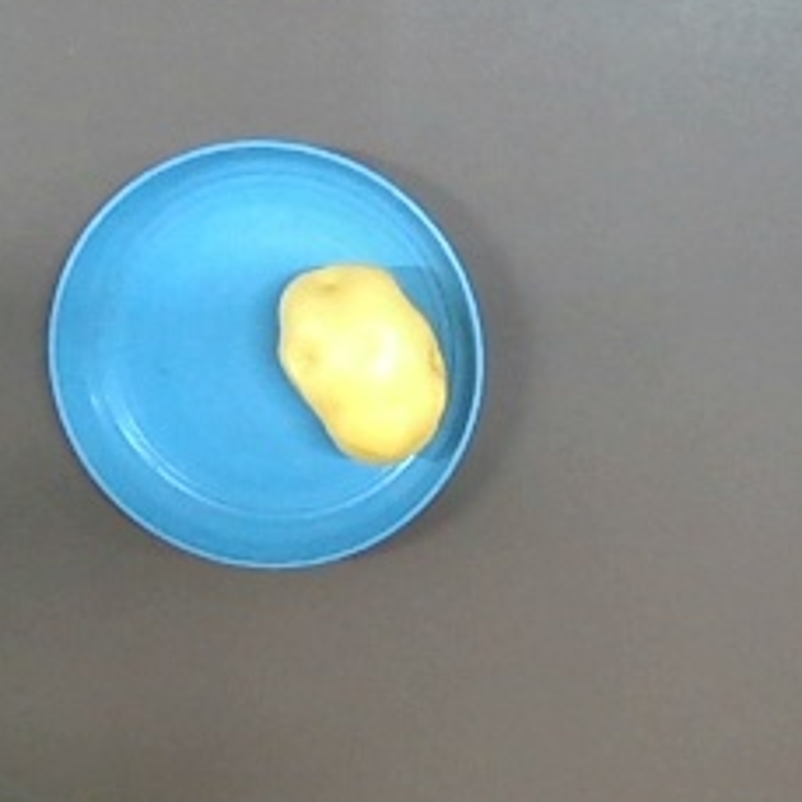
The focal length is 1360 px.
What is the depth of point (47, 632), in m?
0.67
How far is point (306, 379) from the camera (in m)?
0.60
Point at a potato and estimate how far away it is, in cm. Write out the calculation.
Location: (365, 358)
Opposite edges: (300, 274), (426, 442)
Size in the image = sqrt((426 - 300)^2 + (442 - 274)^2) = 210 px
Physical size ≈ 9.4 cm
Distance = focal length * physical size / size in the image = 1360 * 9.4 / 210 = 60.9 cm
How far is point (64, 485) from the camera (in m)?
0.66
